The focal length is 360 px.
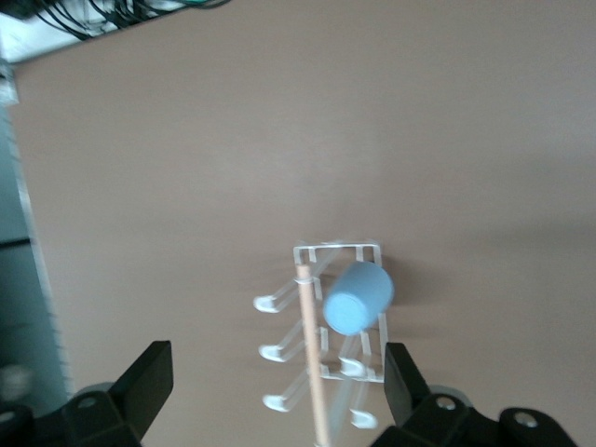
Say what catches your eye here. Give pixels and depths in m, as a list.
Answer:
- rack (337, 250): 0.579 m
- dowel (312, 373): 0.431 m
- cup (358, 298): 0.416 m

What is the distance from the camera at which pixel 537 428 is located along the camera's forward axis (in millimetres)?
91

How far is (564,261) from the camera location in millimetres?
481

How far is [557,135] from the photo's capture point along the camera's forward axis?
18.08 inches

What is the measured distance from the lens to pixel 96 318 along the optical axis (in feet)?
2.551

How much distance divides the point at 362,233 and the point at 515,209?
212 mm

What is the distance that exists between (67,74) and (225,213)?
42.2 cm

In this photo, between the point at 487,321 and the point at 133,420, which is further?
the point at 487,321

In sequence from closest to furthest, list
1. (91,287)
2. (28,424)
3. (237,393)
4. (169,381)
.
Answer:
(28,424) < (169,381) < (237,393) < (91,287)

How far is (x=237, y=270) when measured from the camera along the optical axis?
2.119 feet

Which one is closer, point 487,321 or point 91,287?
point 487,321

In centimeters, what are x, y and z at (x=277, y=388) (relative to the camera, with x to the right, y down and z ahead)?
(-4.2, 29.8, 66.5)

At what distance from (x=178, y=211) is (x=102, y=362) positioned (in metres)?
0.414

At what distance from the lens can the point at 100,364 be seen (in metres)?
0.799

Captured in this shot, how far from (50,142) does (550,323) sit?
94.4cm

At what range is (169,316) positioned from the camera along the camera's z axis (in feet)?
2.340

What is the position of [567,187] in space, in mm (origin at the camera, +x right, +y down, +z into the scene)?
(347, -52, 466)

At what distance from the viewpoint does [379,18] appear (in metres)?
0.501
